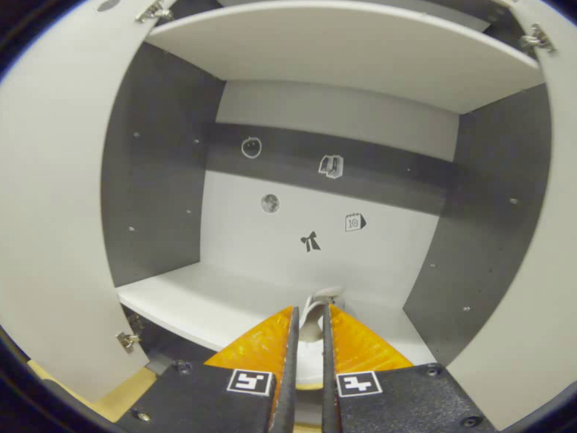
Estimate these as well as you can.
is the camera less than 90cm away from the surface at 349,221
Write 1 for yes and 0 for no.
1

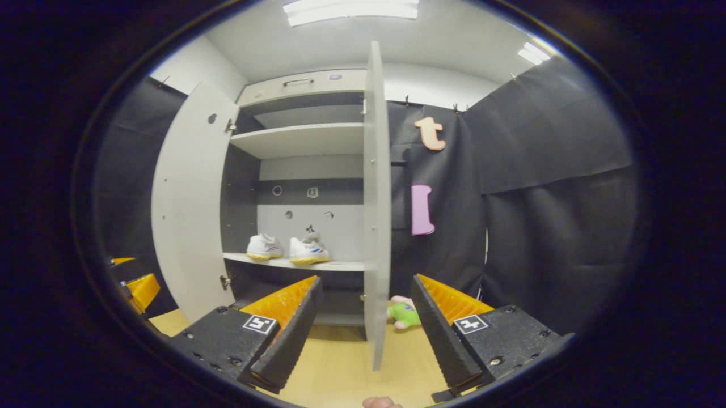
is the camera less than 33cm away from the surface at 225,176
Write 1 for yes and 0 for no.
0

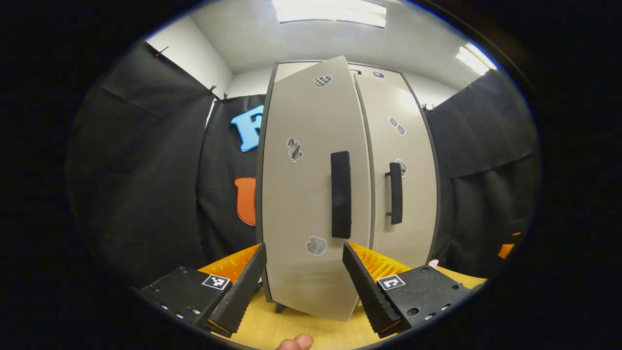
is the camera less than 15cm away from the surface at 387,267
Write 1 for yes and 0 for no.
1

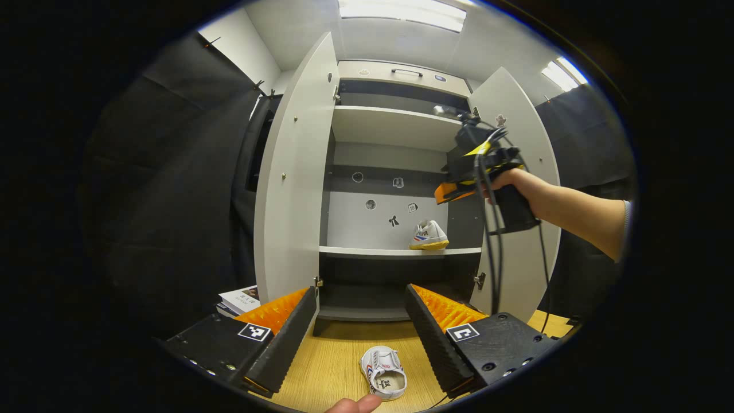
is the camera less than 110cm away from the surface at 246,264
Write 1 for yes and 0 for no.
1

